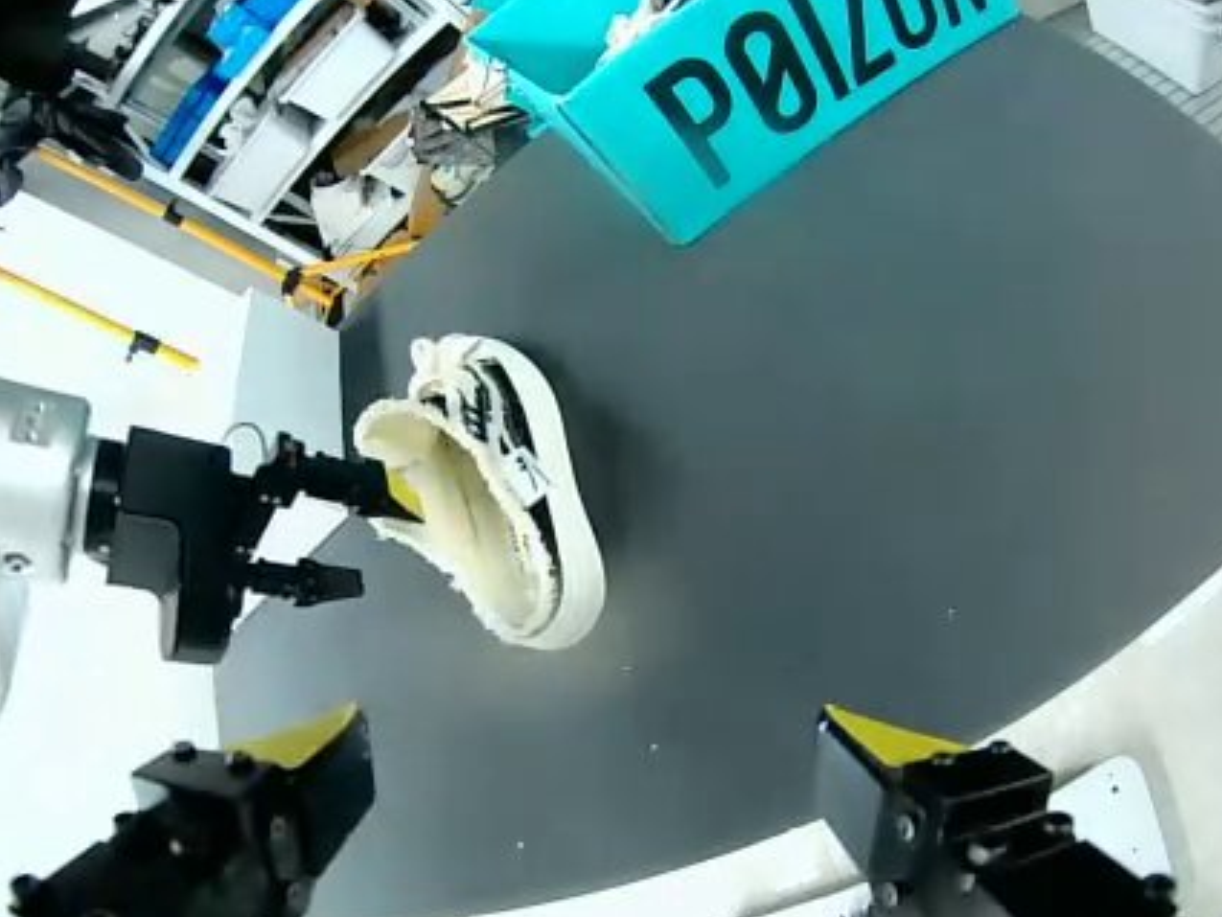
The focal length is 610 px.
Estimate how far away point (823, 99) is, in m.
0.332
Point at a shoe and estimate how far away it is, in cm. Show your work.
Pixel: (490, 501)
Endpoints: (374, 527), (573, 471)
Size in pixels = sqrt((573 - 374)**2 + (527 - 471)**2) = 207 px
Real size ~ 13.2 cm
Depth = focal length * real size / size in pixels = 610 * 13.2 / 207 = 38.9 cm
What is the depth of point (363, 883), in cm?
43.4
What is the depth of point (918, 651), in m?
0.261
